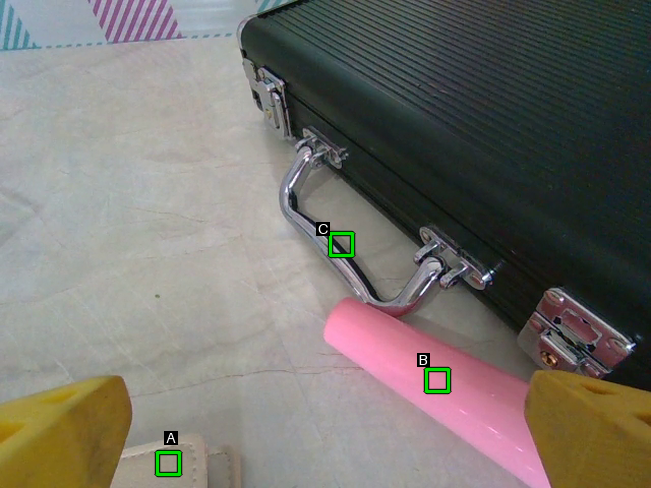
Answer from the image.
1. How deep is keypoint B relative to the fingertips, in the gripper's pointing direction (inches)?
1.3 in.
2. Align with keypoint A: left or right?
Left.
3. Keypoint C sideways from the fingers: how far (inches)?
Right 0.3 in.
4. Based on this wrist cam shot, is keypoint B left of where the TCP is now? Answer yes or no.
No.
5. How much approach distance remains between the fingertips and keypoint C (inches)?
4.6 in.
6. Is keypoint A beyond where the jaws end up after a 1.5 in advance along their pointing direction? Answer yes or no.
No.
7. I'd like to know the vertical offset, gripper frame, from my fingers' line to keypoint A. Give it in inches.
Down 2.5 in.
